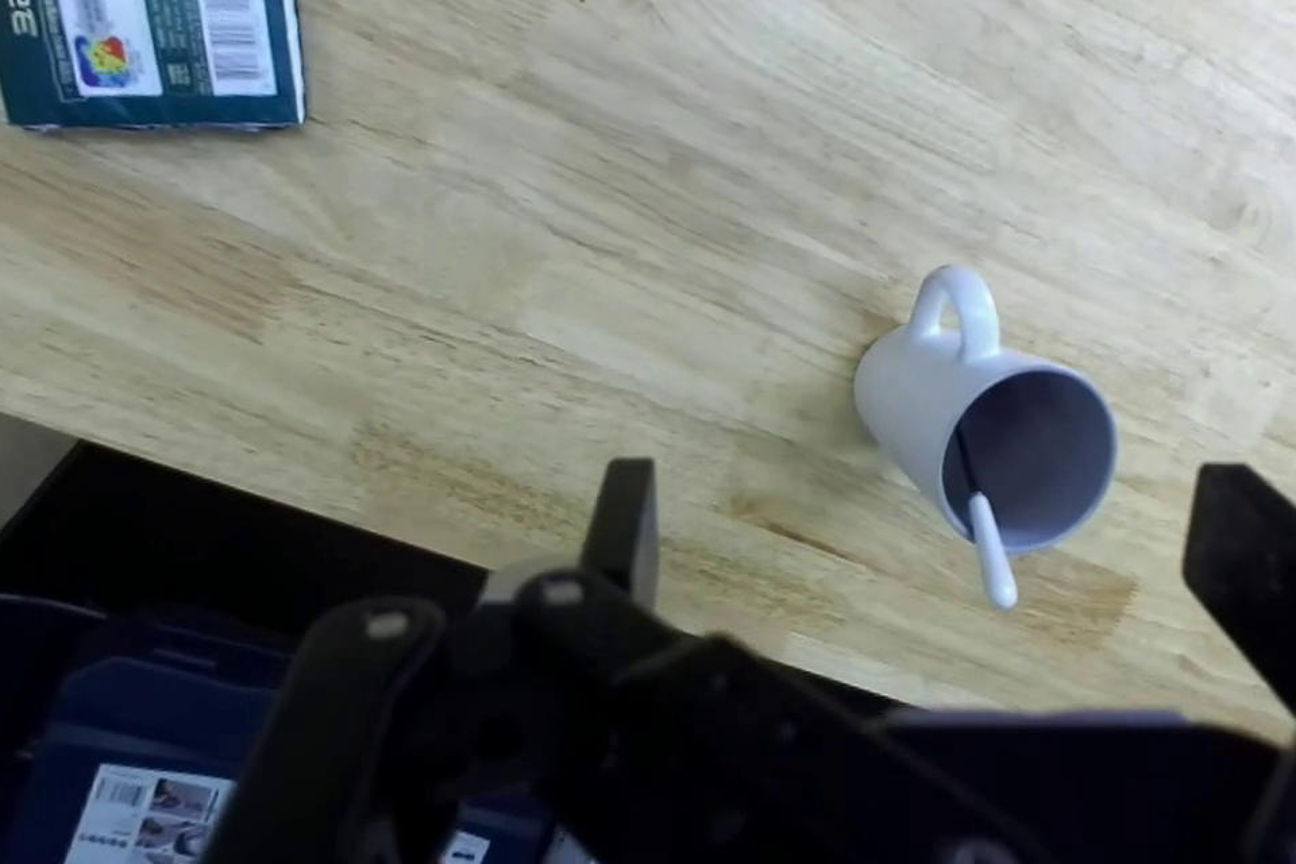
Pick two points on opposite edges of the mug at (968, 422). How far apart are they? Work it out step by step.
Physical size ≈ 13.6 cm
Edges: (881, 338), (1077, 527)
Apparent size = √((1077 - 881)² + (527 - 338)²) = 272 px
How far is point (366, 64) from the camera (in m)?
0.437
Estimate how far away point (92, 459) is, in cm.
94.7
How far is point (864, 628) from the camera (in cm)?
57.2
